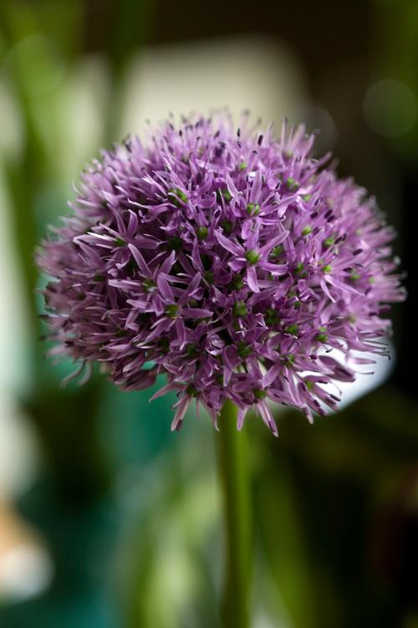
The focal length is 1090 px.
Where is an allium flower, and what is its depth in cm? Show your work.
Position in the image: (221, 270)
Edge pixels: (43, 247), (401, 290)
Apparent size = √((401 − 43)² + (290 − 247)²) = 361 px
True size ≈ 9.5 cm
Depth = focal length × true size / apparent size = 1090 × 9.5 / 361 = 28.7 cm
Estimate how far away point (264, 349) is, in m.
0.286
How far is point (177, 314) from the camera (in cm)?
28.1
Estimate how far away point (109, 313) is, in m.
0.282
